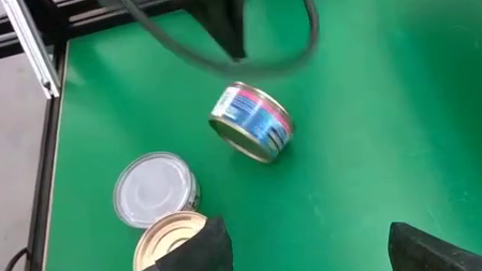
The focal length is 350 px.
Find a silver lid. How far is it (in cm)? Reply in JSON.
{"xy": [154, 185], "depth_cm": 36.6}
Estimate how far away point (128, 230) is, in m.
0.382
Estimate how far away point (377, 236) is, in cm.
33.9
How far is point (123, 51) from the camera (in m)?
0.504
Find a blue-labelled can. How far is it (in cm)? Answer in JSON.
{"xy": [251, 120], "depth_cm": 33.1}
